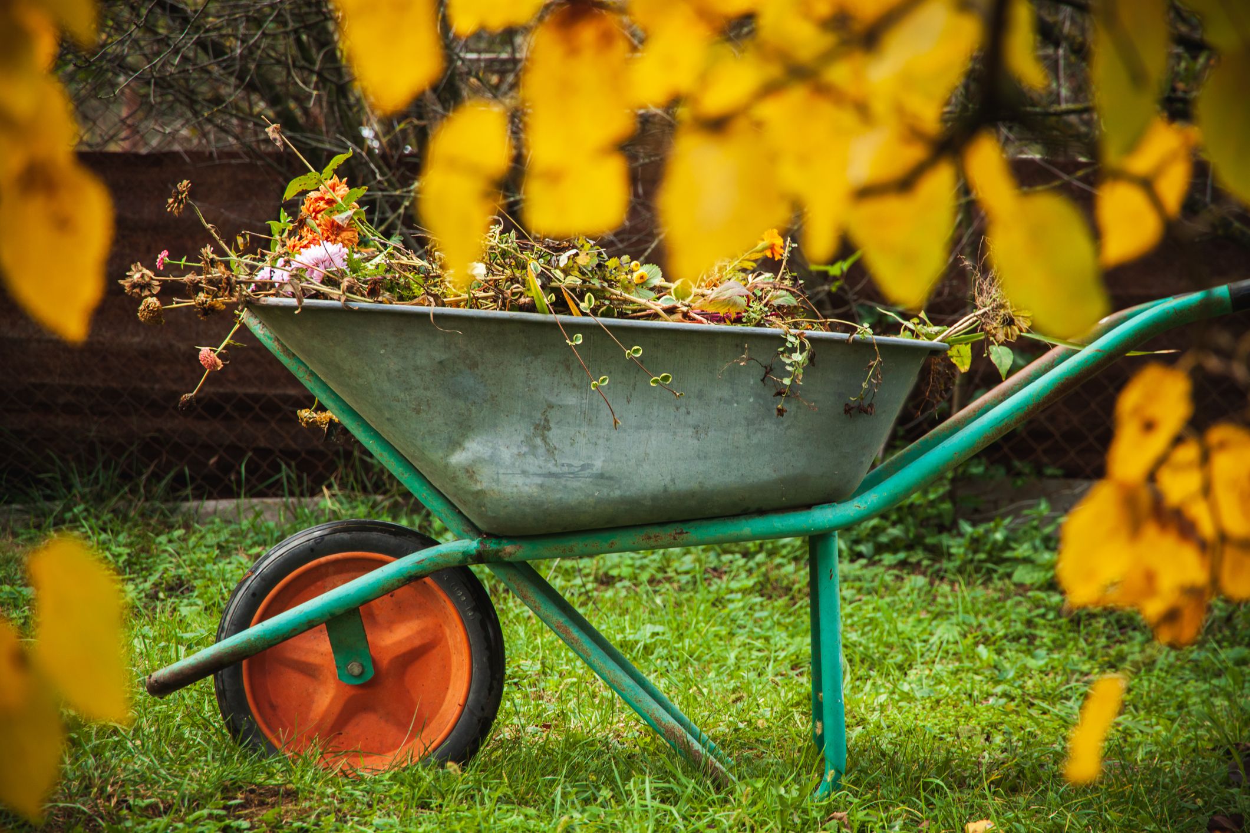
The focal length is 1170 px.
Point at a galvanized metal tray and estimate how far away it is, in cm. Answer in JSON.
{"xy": [564, 429], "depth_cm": 137.0}
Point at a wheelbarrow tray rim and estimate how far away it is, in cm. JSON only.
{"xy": [581, 323], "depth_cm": 132.8}
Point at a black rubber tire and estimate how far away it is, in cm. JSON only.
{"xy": [393, 547], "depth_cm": 153.6}
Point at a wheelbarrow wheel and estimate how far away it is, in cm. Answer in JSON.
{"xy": [404, 656], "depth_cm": 155.9}
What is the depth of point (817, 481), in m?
1.461
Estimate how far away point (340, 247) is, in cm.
141.1
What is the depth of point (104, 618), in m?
0.676
